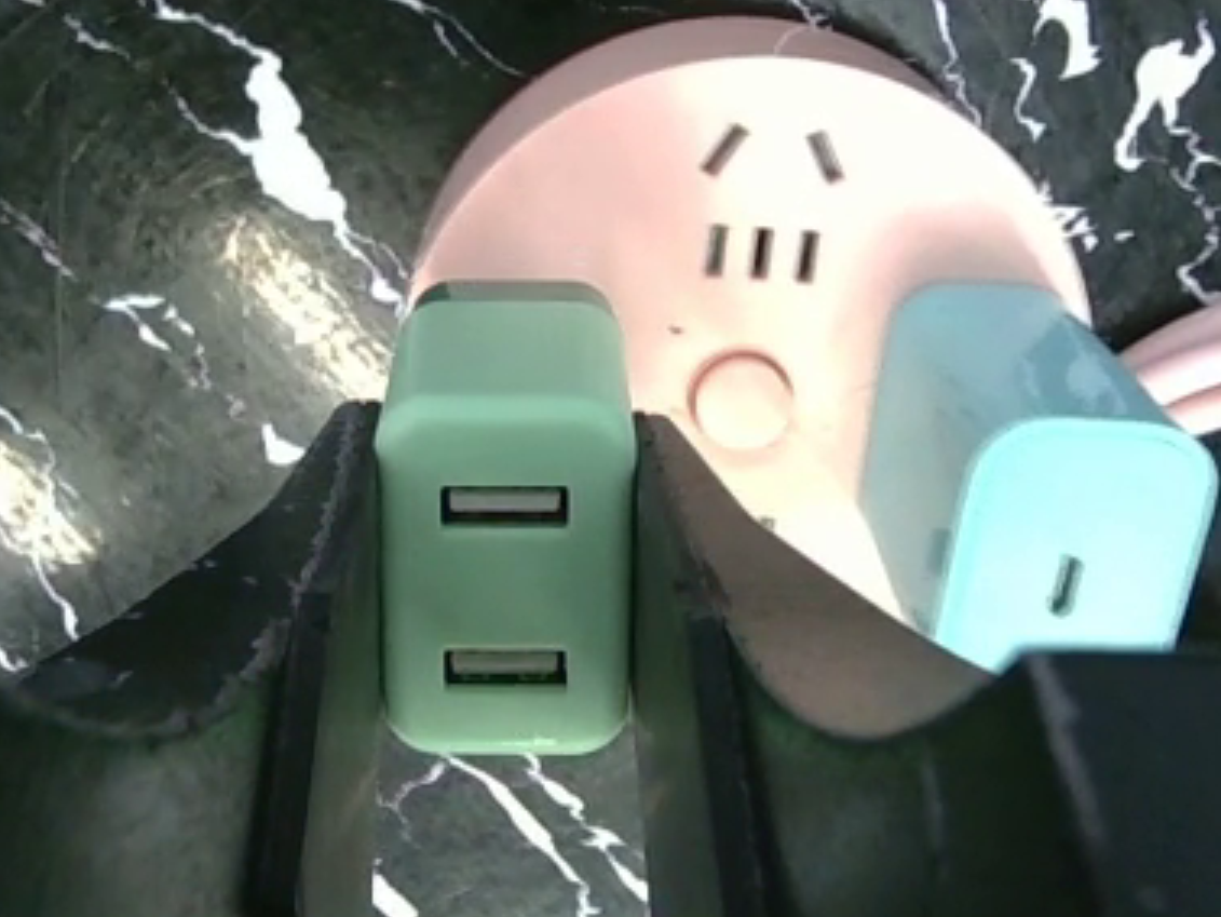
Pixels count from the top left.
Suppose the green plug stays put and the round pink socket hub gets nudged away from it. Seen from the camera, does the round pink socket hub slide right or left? right
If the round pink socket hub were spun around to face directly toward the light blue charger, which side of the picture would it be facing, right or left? right
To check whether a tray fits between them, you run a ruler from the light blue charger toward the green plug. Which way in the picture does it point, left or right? left
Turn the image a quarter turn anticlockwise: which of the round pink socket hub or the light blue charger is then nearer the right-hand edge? the light blue charger
